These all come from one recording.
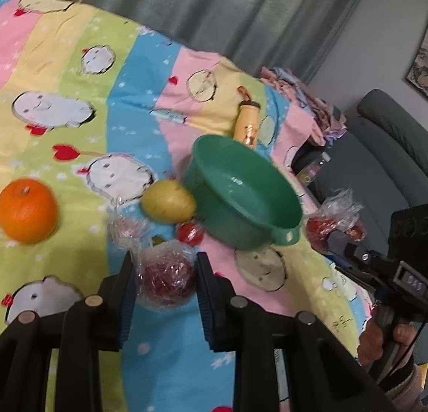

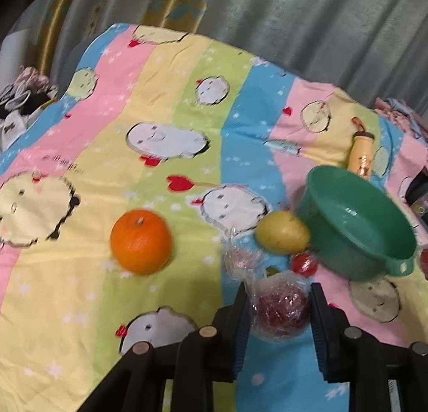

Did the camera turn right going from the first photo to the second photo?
no
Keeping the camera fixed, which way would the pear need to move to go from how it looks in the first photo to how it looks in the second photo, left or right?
right
